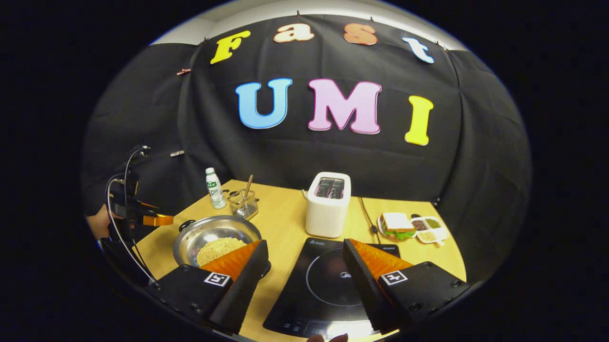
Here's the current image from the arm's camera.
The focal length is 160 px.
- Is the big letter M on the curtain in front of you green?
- No, the letter M is pink.
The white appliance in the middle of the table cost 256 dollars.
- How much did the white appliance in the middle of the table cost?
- It cost 256 dollars.
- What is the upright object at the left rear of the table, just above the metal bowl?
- A white bottle
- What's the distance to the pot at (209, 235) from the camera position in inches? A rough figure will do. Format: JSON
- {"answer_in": 15}
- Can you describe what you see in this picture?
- Your two gripper fingers reach over a wooden table holding kitchen items and food, with a black curtain decorated with colourful letters behind it.
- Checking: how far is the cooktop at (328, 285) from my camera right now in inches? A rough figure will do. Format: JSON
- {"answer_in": 10}
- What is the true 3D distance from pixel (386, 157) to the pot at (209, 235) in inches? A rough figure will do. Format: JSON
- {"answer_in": 35}
